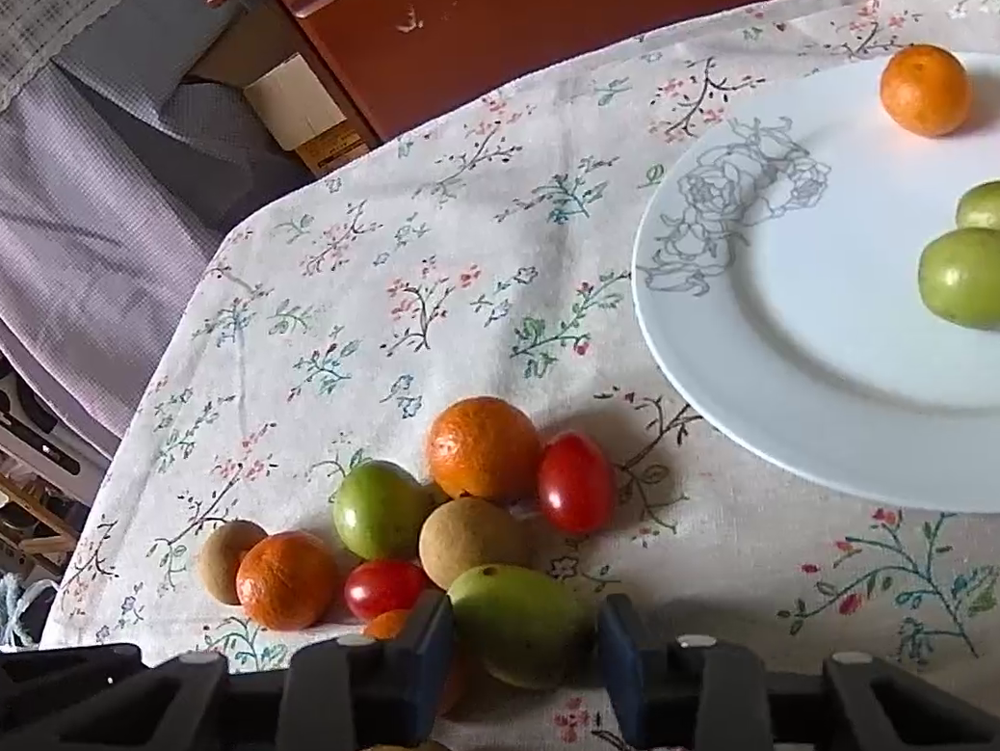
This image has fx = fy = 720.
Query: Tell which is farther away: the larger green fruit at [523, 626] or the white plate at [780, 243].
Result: white plate
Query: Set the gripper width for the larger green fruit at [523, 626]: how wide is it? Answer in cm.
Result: 3.0
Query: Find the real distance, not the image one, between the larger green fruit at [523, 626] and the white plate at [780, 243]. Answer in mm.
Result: 150
